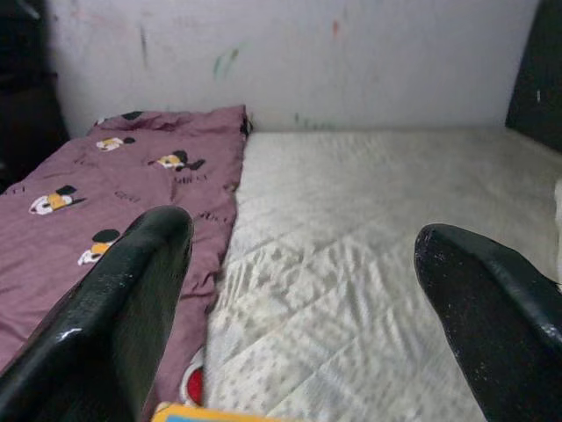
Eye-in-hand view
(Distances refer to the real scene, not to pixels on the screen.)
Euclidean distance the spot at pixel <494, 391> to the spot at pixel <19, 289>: 76.9 cm
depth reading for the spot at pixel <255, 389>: 47.8 cm
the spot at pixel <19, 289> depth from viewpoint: 63.0 cm
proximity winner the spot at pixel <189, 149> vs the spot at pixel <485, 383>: the spot at pixel <485, 383>
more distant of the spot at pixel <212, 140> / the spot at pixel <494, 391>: the spot at pixel <212, 140>
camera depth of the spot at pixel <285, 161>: 119.3 cm
